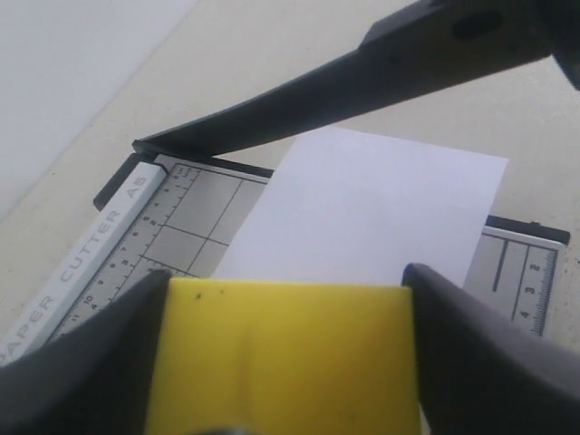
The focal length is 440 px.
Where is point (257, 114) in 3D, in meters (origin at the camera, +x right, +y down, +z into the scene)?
(-0.014, -0.039, 0.207)

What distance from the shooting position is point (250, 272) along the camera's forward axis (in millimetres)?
210

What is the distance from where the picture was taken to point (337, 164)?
235mm

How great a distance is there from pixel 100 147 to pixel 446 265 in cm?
28.9

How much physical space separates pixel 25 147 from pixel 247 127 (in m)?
0.218

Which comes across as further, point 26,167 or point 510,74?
point 26,167

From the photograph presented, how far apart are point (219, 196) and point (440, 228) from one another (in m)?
0.116

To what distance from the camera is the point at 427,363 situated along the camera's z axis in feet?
0.340

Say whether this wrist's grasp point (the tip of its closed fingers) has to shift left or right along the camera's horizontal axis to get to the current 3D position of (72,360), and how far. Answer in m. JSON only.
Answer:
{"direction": "left", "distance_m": 0.039}

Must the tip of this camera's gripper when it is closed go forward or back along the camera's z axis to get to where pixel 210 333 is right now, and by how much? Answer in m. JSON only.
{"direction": "back", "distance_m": 0.019}

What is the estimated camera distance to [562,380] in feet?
0.228

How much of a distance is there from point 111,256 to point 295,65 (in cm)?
20.3

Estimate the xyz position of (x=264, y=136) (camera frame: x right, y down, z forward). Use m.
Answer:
(-0.012, -0.030, 0.216)

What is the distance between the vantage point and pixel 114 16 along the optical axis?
385 millimetres

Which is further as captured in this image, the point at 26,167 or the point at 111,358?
the point at 26,167

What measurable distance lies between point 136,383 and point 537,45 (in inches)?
5.02

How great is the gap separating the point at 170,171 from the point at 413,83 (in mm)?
162

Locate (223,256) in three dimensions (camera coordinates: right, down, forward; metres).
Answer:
(-0.032, 0.029, 0.220)

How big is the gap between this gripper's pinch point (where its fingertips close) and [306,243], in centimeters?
9.2

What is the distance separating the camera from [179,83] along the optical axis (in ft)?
1.259

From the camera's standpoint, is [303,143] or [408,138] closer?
[303,143]

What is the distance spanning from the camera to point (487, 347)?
0.271ft

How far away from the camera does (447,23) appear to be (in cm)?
12.9

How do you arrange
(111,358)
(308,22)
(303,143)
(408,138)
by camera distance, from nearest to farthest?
(111,358), (303,143), (408,138), (308,22)

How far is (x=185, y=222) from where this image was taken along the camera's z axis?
239 mm

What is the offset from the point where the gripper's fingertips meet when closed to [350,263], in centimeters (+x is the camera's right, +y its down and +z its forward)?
(2.6, -0.3, 7.8)

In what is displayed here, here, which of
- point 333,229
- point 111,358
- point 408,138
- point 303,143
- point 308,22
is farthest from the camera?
point 308,22
